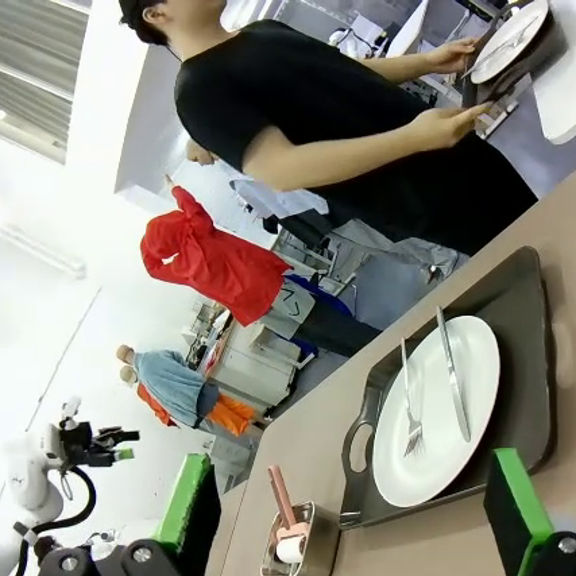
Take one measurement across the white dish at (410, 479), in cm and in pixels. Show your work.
True span ≈ 25.4 cm
Edge pixels: (391, 504), (482, 320)
Apparent span = √((482 - 391)² + (504 - 320)²) = 205 px
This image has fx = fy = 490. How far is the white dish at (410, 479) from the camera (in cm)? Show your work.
Distance from the camera = focal length × true span / apparent span = 490 × 25.4 / 205 = 60.7 cm
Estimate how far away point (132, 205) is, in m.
4.290
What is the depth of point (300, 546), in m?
0.726
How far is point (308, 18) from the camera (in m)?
3.792
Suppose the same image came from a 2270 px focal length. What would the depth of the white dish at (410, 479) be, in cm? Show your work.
Distance from the camera = focal length × true span / apparent span = 2270 × 25.4 / 205 = 281.3 cm
